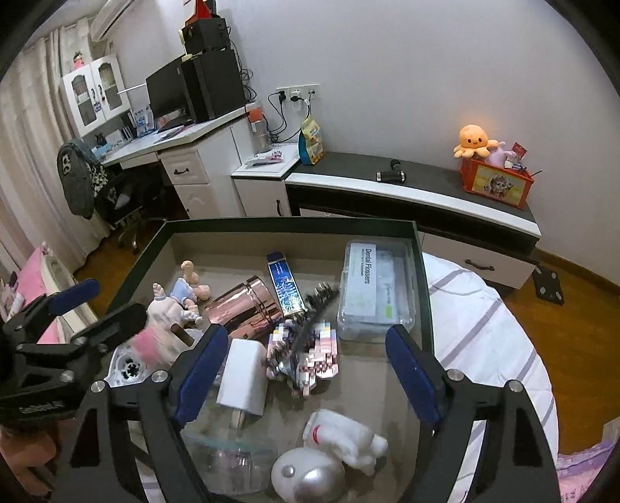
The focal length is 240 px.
(1) the spot at pixel [331, 213] vs the dark-rimmed cardboard box at [421, 271], which is further away
Solution: The spot at pixel [331, 213].
(2) For the black toothed hair clip at [306, 329] and the spot at pixel [256, 250], whose distance to the camera is larger?
Solution: The spot at pixel [256, 250].
(3) Work out how far the spot at pixel [270, 440] is from the camera's viewpoint.
Solution: 14.0 centimeters.
(4) If you measured from the camera, would the spot at pixel [236, 209] or the spot at pixel [362, 267] be closer?
Solution: The spot at pixel [362, 267].
